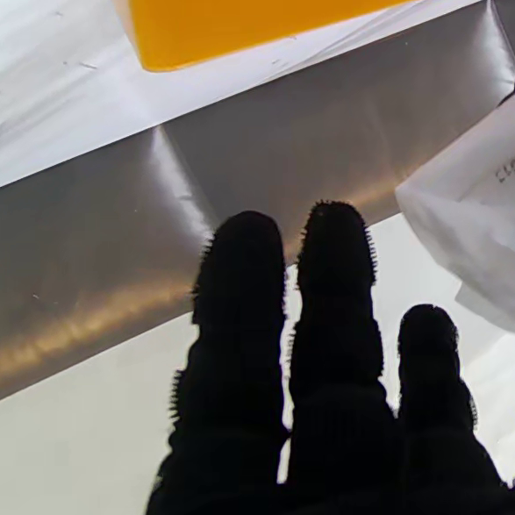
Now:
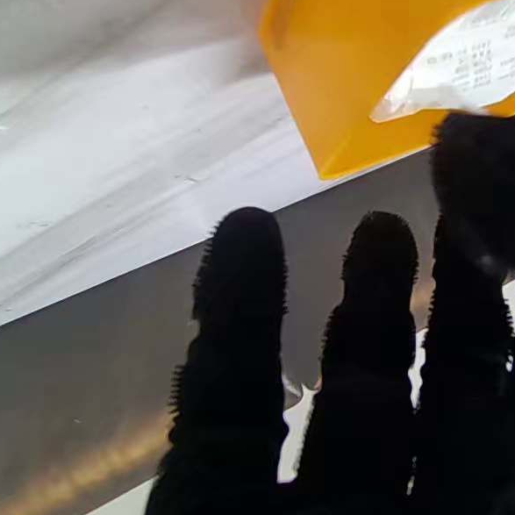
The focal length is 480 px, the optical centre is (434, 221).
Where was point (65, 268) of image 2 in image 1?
out of view
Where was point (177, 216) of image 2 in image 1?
[92, 104]
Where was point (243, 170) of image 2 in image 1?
hidden
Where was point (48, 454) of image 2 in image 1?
[11, 324]
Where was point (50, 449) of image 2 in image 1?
[13, 320]
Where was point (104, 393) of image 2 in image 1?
[58, 272]
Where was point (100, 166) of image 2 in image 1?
out of view
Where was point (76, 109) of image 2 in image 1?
out of view
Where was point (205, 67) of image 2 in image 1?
out of view
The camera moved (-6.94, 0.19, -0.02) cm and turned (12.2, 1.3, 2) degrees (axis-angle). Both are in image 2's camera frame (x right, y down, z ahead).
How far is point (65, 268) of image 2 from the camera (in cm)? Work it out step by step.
In image 1: out of view, so can't triangulate
Depth by eye ≈ 34.2 cm
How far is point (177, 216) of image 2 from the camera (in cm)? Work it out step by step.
In image 1: (92, 104)
Lens distortion: small
With the camera's turn undone = (92, 104) rotated by (-12.2, -1.3, -2) degrees = (82, 219)
Parallax in x = 82 − 177 = -95 px
Pixels from centre = 82 − 434 = -352 px
Depth = (focal length × move right − pixels from centre × move ahead) ÷ parallax = (480 × (-6.94) − (-352) × (-0.02)) ÷ (-95) = (-3331.2 − 7.04) ÷ (-95) = -3338.24 ÷ (-95) = 35.1 cm
